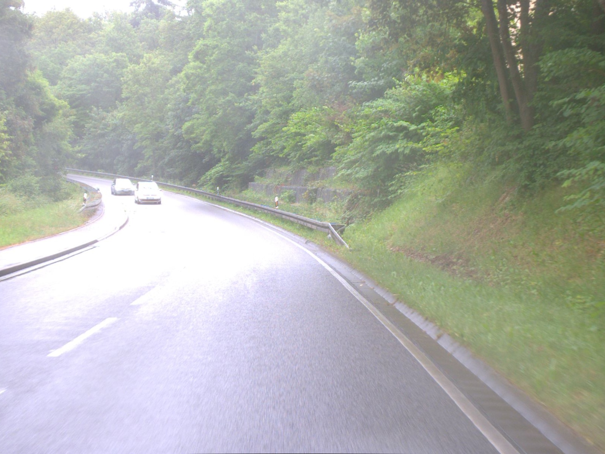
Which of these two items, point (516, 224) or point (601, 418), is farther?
point (516, 224)

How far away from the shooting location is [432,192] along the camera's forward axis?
128 ft

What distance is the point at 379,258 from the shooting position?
94.5ft

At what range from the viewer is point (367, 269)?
2596 cm

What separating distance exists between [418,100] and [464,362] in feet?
106

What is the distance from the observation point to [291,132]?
73594 mm

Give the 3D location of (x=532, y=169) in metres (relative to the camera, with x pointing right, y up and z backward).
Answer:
(5.09, 1.26, -28.63)

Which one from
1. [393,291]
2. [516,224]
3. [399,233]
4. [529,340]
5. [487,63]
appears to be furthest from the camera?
[399,233]

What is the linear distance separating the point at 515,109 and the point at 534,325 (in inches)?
680

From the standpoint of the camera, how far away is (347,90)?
51957 mm

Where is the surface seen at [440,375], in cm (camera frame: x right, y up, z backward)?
(120, -128, -1128)

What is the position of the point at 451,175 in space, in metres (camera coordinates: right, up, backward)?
(4.29, 1.48, -37.40)

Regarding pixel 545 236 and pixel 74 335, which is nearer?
pixel 74 335

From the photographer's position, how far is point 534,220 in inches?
1066

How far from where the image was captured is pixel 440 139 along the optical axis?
42.6 metres

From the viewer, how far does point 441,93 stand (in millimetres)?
43105

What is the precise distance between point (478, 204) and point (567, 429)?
23911 millimetres

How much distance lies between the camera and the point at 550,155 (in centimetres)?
2860

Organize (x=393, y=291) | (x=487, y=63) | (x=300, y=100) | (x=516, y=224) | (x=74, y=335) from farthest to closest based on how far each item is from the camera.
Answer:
(x=300, y=100), (x=487, y=63), (x=516, y=224), (x=393, y=291), (x=74, y=335)

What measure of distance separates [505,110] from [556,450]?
79.4 feet

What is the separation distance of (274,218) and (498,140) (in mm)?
32310

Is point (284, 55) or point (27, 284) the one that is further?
point (284, 55)

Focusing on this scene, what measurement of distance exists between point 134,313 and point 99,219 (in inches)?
1545
